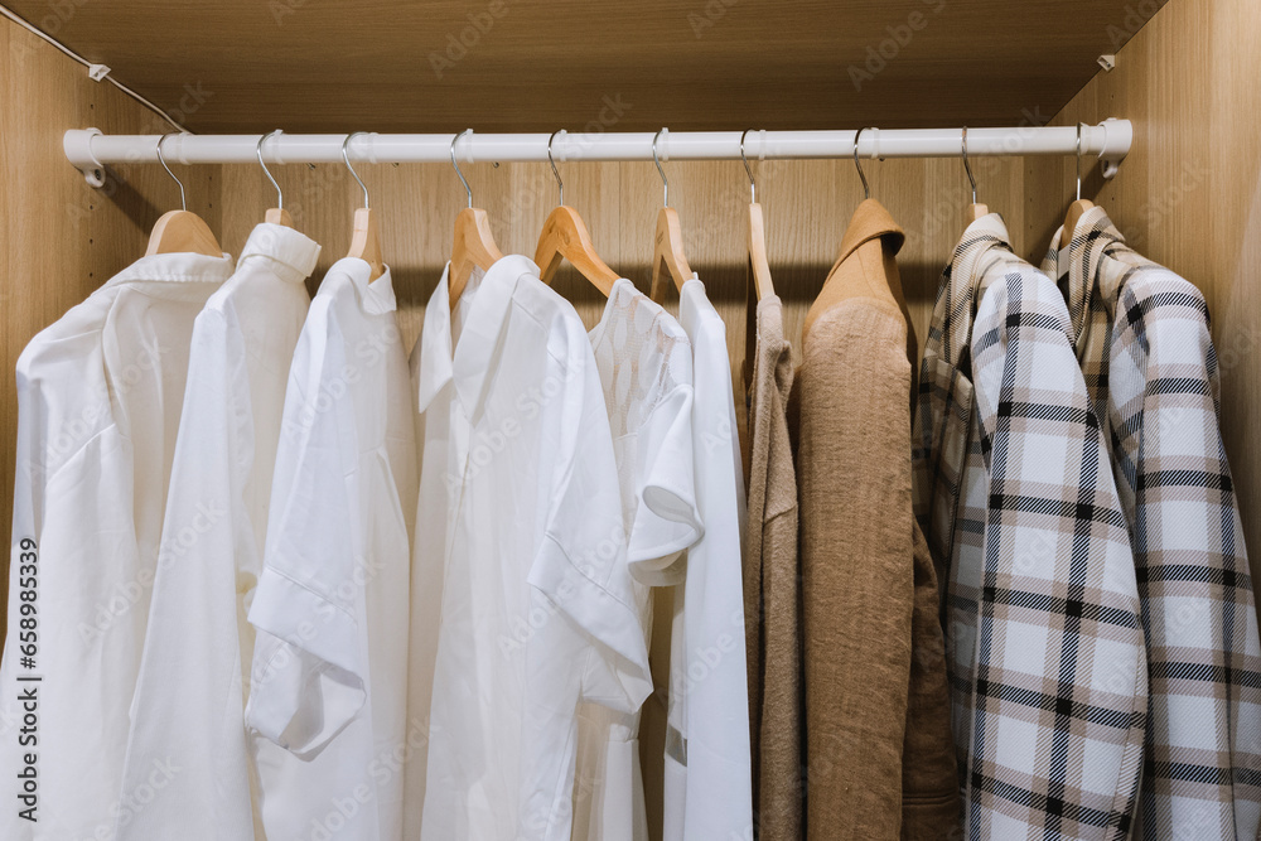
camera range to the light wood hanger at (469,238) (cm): 88.5
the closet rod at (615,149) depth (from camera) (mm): 874
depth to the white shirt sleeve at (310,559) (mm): 694
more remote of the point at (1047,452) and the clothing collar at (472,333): clothing collar at (472,333)
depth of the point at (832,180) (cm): 109.1
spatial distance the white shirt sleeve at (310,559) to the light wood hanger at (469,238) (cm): 34.0
